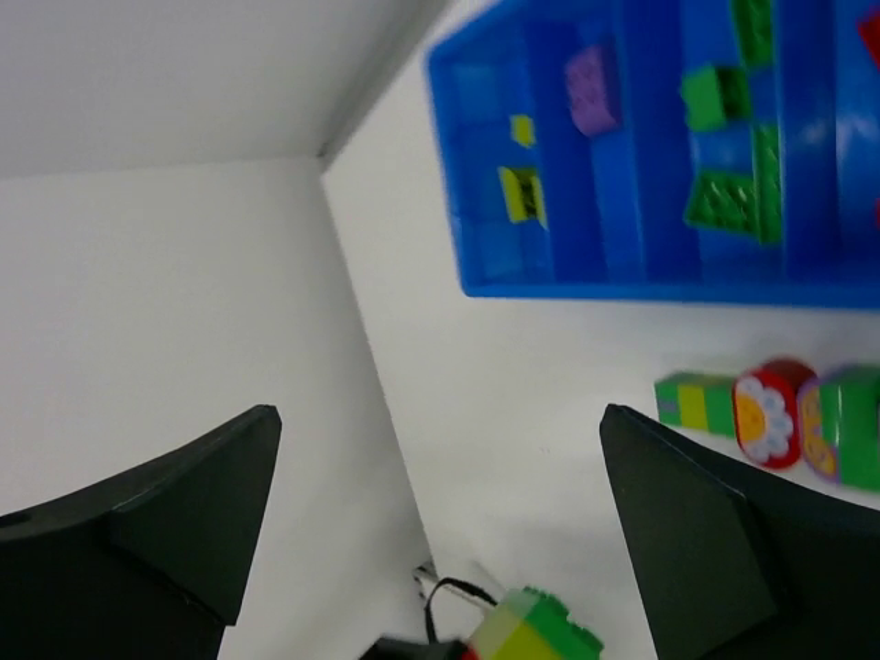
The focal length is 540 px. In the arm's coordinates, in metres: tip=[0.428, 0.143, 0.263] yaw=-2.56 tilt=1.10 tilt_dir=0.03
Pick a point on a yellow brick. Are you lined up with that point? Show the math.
Yellow brick: pixel (692, 399)
Spot straight below the gripper: (797, 307)
Error right in the image ≈ -0.076 m
Error up in the image ≈ -0.095 m
Image right, in the arm's axes = (cos(yaw), sin(yaw)) = (cos(-2.56), sin(-2.56)) = (-0.836, -0.549)
Image up, in the arm's axes = (-sin(yaw), cos(yaw)) = (0.549, -0.836)
Move = error right × image right + error up × image up = -0.076 × (-0.836, -0.549) + (-0.095) × (0.549, -0.836) = (0.011, 0.121) m
New position = tip + move = (0.428, 0.143) + (0.011, 0.121) = (0.439, 0.264) m
Length of the move = √(0.011² + 0.121²) = 0.121 m
Lined up (within 0.02 m)? 0.121 ≥ 0.02, so no
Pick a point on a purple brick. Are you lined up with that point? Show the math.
Purple brick: pixel (591, 72)
Spot straight below the gripper: (797, 307)
Error right in the image ≈ -0.182 m
Error up in the image ≈ 0.110 m
Image right, in the arm's axes = (cos(yaw), sin(yaw)) = (cos(-2.56), sin(-2.56)) = (-0.836, -0.549)
Image up, in the arm's axes = (-sin(yaw), cos(yaw)) = (0.549, -0.836)
Move = error right × image right + error up × image up = -0.182 × (-0.836, -0.549) + 0.110 × (0.549, -0.836) = (0.213, 0.008) m
New position = tip + move = (0.428, 0.143) + (0.213, 0.008) = (0.641, 0.151) m
Length of the move = √(0.213² + 0.008²) = 0.213 m
Lined up (within 0.02 m)? 0.213 ≥ 0.02, so no
